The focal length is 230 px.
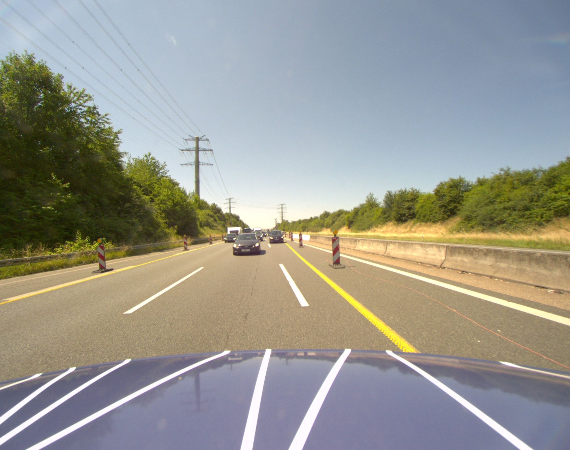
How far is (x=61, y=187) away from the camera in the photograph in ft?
51.4

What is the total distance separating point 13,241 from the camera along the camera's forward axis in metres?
12.5

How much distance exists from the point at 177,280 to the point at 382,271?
7.44m

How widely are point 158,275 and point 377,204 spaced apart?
70.9 m

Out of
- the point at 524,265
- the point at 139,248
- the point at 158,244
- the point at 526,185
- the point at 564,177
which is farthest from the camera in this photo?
the point at 526,185

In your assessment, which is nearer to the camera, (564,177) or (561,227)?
(561,227)

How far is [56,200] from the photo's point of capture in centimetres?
1509

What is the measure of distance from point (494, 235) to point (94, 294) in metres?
33.8

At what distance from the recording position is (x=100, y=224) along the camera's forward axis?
18.8 metres

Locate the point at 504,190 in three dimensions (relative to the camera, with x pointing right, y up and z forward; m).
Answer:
(27.35, 4.18, 31.74)

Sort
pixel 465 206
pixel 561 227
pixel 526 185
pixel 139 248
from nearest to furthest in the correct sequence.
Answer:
pixel 139 248 → pixel 561 227 → pixel 526 185 → pixel 465 206

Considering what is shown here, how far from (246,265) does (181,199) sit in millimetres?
30763

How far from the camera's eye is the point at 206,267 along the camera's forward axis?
10987 mm

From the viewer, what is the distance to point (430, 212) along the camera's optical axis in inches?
1756

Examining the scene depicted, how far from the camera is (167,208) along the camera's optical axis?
31.7 metres

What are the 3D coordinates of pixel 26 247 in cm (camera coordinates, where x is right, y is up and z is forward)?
(-1584, -138, 1312)

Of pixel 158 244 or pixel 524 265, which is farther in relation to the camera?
pixel 158 244

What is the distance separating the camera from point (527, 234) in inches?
1031

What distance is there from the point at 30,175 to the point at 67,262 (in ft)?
32.5

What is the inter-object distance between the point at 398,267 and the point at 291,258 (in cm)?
581

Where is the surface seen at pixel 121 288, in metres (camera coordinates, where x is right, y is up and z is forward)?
(-5.28, -2.05, 7.07)

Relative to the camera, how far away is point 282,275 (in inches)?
339

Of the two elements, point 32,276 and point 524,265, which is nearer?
point 524,265
